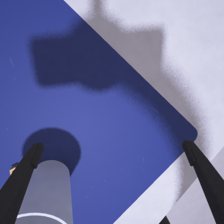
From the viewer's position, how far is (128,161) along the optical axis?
0.280 m

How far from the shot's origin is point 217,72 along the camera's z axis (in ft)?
0.853

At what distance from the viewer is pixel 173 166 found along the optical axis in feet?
0.987

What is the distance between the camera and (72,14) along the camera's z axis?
0.202 m

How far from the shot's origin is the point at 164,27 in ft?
0.742

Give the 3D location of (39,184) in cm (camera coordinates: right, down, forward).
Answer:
(-8.8, 8.6, 19.5)

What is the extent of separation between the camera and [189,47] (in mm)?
240

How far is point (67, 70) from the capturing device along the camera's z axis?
8.67 inches

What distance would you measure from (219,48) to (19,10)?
276 mm

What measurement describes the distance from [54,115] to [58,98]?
26mm

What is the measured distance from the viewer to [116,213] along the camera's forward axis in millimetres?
310

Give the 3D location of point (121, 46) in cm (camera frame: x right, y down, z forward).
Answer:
(1.2, -8.9, 22.3)

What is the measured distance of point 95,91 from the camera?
0.235 m

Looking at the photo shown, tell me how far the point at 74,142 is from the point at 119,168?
9.1 centimetres

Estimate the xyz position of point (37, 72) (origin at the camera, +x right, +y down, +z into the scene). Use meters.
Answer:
(-0.099, -0.051, 0.214)

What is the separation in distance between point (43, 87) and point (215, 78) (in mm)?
262
